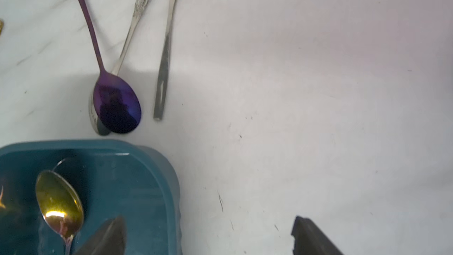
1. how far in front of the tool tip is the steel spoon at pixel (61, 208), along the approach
It's 0.081 m.
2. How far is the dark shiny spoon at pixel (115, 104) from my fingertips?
I estimate 0.157 m.
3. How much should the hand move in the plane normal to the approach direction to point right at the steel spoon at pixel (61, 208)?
It's 0.129 m left and 0.086 m down in the gripper's frame.
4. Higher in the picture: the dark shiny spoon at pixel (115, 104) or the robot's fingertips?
The dark shiny spoon at pixel (115, 104) is higher in the picture.
